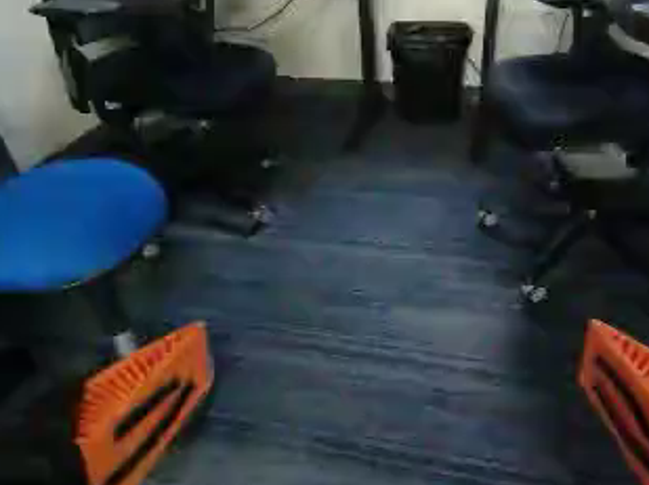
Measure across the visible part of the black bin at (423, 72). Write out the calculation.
Actual size ≈ 31.2 cm
Edge pixels: (393, 72), (463, 72)
Size in pixels = 463 - 393 = 70 px
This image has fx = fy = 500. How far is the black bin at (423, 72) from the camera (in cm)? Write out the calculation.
Distance from the camera = focal length * actual size / size in pixels = 500 * 31.2 / 70 = 222.9 cm
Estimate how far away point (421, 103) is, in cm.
233.7
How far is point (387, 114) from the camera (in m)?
2.44
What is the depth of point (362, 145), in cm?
217.6
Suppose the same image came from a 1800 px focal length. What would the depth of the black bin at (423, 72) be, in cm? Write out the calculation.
Distance from the camera = focal length * actual size / size in pixels = 1800 * 31.2 / 70 = 802.3 cm
